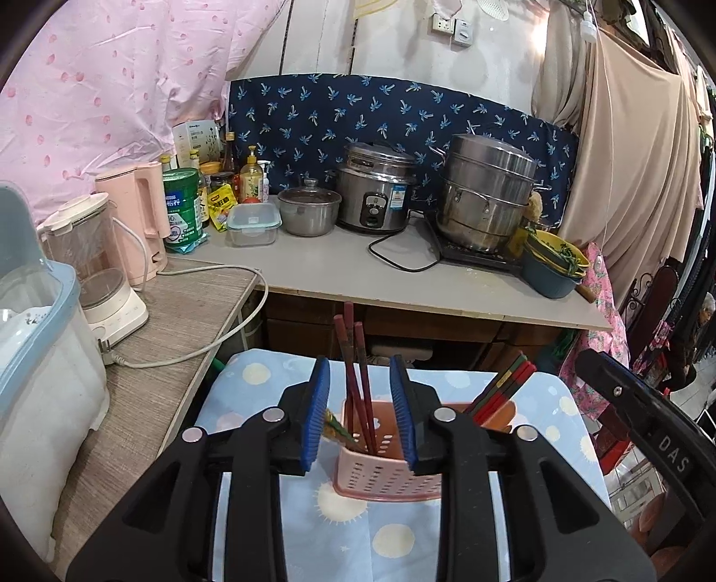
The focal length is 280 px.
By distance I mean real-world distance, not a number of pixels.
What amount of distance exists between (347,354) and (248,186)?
811mm

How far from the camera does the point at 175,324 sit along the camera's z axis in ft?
1.274

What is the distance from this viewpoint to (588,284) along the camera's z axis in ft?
2.593

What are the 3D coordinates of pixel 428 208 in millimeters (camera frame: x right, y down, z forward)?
(294, -346, 1111)

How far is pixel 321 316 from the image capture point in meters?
0.759

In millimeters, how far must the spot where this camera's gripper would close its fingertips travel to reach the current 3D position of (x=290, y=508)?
272

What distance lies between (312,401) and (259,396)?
1.149ft

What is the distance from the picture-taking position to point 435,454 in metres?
0.064

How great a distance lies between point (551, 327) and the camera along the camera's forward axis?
0.754m

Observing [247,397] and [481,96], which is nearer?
[247,397]

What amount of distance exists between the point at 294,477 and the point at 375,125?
3.421 ft

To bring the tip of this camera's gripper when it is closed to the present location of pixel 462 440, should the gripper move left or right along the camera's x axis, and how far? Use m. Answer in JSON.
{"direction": "right", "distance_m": 0.028}

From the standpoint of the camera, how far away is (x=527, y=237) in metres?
0.722

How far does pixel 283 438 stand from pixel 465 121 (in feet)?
3.631

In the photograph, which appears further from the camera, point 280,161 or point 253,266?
point 280,161

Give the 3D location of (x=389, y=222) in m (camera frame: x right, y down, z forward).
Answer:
(0.092, -0.206, 0.816)

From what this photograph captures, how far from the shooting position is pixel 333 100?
0.830 meters

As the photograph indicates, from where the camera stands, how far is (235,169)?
2.725 ft

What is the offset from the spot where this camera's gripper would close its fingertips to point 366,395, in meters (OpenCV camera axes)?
(0.007, 0.061, 0.109)

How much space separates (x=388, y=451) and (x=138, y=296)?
1.590 ft

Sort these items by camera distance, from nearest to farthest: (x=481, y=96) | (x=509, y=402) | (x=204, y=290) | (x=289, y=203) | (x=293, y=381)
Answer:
1. (x=509, y=402)
2. (x=293, y=381)
3. (x=204, y=290)
4. (x=289, y=203)
5. (x=481, y=96)

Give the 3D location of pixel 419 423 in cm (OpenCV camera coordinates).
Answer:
(1.8, 4.0, 7.5)

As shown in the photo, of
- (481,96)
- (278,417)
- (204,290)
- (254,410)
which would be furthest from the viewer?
(481,96)

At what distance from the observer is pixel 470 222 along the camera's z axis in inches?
27.92

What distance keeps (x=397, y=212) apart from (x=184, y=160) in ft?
2.442

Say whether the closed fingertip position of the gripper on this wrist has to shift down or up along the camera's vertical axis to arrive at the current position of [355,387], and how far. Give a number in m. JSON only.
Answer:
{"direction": "down", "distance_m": 0.051}

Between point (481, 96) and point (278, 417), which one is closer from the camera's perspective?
point (278, 417)
